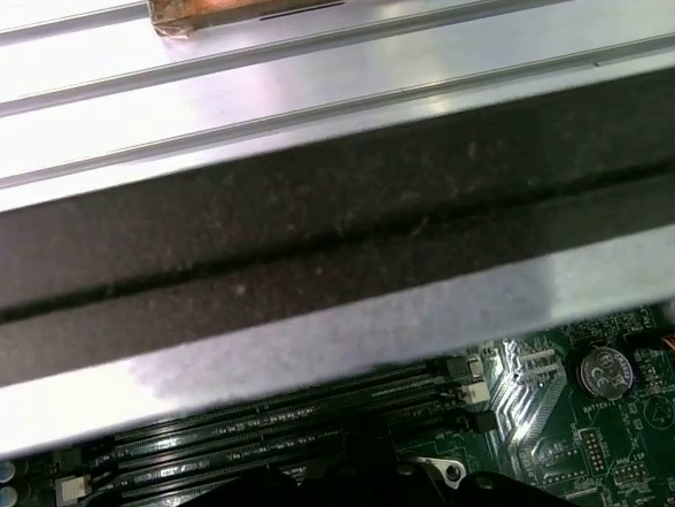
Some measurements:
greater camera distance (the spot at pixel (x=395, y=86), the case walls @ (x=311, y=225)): The spot at pixel (x=395, y=86).
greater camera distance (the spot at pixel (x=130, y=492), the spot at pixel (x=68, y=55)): The spot at pixel (x=68, y=55).
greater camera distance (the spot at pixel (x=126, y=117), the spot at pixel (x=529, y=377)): The spot at pixel (x=126, y=117).
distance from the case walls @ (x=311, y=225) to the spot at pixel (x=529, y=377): 171 millimetres.
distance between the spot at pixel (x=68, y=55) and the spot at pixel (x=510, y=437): 271 millimetres.
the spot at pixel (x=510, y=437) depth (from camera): 174 millimetres.
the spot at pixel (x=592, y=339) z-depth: 181 millimetres.
